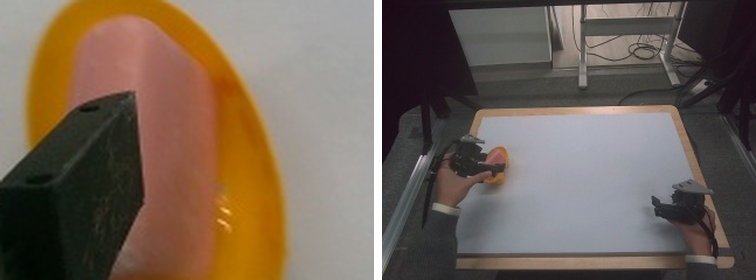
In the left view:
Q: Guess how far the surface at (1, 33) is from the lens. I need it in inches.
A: 9.7 inches
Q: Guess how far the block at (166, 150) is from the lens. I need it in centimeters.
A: 15.2 centimeters
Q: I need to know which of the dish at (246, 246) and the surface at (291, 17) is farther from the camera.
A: The surface at (291, 17)
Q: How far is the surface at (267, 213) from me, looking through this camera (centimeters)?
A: 17.1 centimeters
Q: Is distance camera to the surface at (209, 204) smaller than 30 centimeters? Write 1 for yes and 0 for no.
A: 1
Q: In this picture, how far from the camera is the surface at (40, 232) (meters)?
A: 0.079 meters
